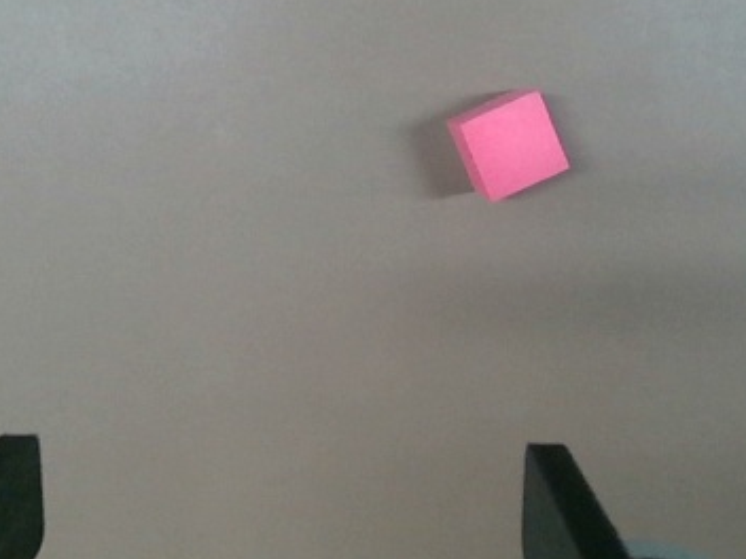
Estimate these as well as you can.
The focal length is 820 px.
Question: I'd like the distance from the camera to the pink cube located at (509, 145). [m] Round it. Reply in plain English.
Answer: The range from the camera to the pink cube located at (509, 145) is 0.56 metres.

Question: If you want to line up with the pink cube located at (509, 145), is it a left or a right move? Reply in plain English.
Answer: The pink cube located at (509, 145) lies to the gripper's right.

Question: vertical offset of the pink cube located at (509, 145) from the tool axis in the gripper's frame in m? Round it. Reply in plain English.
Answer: On the wrist cam picture, the pink cube located at (509, 145) is away from where the fingers aim, vertically, by 0.05 metres up.

